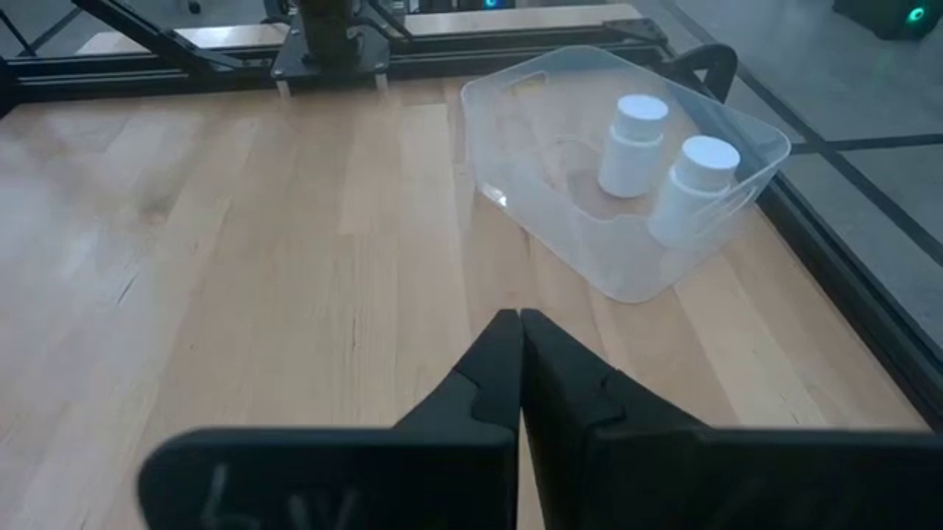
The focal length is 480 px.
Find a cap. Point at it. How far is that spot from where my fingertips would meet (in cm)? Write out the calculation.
Where the fingertips would meet: at (517, 351), depth ≈ 10.9 cm
Cap: at (643, 109), depth ≈ 34.4 cm
Ahead = object depth − fingertip depth = 34.4 − 10.9 = 23.5 cm
Right of the fingertips ≈ 11.3 cm
Down from the fingertips ≈ -13.3 cm
Straight-line distance = √(ahead² + right² + down²) = √(23.5² + 11.3² + (-13.3)²) = 29.3 cm
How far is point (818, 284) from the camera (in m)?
0.327
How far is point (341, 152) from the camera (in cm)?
45.2
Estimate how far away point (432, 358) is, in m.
0.295
